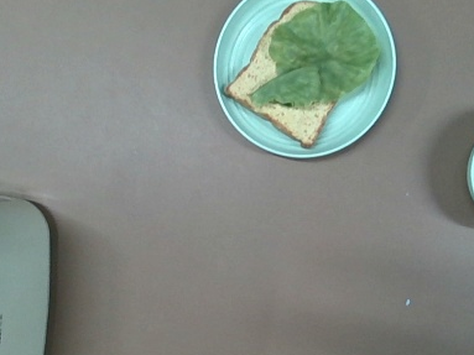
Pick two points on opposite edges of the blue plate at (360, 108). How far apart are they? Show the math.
Actual size: about 19.9 cm
Opposite edges: (214, 66), (395, 66)
Size in pixels = 395 - 214 = 181 px
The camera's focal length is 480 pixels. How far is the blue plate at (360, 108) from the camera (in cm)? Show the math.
Depth = focal length * actual size / size in pixels = 480 * 19.9 / 181 = 52.8 cm
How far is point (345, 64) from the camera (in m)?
0.514
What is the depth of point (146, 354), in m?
0.591
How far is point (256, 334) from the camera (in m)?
0.575
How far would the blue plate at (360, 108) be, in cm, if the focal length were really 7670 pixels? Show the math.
Depth = focal length * actual size / size in pixels = 7670 * 19.9 / 181 = 843.3 cm
